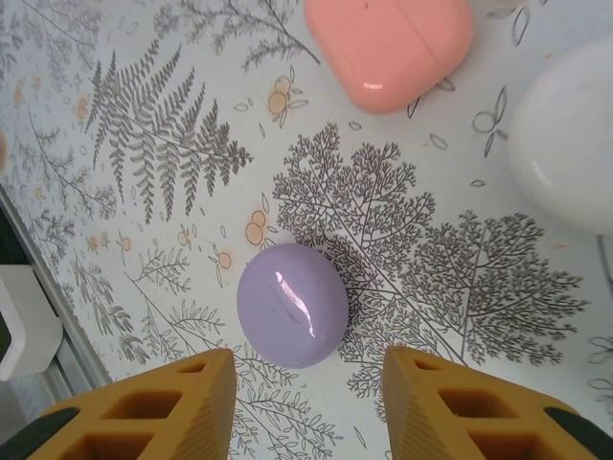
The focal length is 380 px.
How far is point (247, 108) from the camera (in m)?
0.177
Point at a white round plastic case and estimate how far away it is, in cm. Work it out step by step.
Position in the image: (565, 144)
Edge pixels: (560, 58), (560, 218)
Span in pixels = 218 - 58 = 160 px
Real span ≈ 4.1 cm
Distance from the camera = focal length × real span / span in pixels = 380 × 4.1 / 160 = 9.7 cm
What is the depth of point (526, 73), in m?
0.113
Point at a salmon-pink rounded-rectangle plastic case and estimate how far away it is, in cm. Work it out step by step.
Position in the image: (388, 43)
Edge pixels: (326, 57), (464, 57)
Span in pixels = 464 - 326 = 138 px
Real span ≈ 4.6 cm
Distance from the camera = focal length × real span / span in pixels = 380 × 4.6 / 138 = 12.7 cm
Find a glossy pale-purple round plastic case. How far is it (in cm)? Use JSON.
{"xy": [292, 305], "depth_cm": 14.0}
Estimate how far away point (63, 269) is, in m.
0.289
